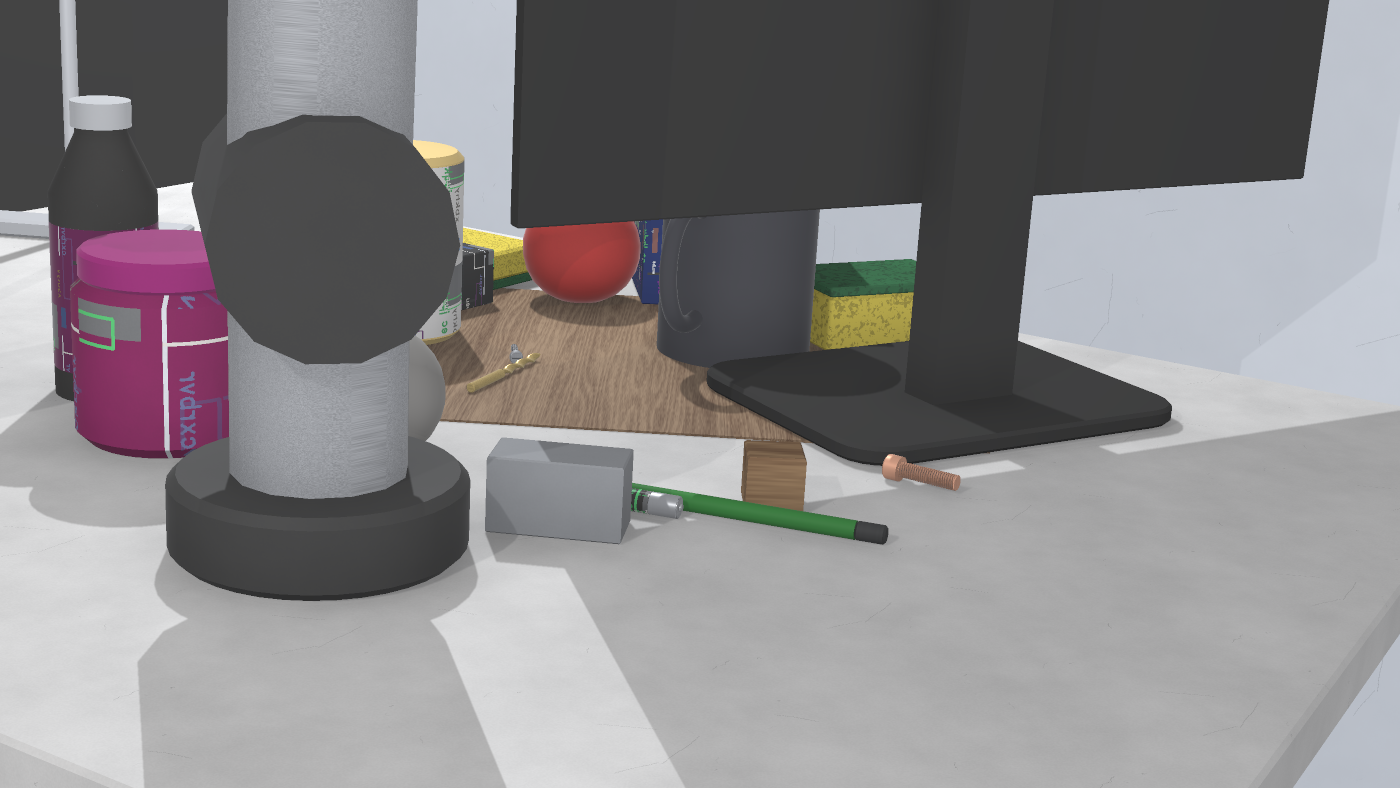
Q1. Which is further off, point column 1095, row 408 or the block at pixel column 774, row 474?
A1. Point column 1095, row 408

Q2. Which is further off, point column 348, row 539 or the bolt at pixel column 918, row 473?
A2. The bolt at pixel column 918, row 473

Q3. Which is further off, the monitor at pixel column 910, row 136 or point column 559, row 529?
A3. The monitor at pixel column 910, row 136

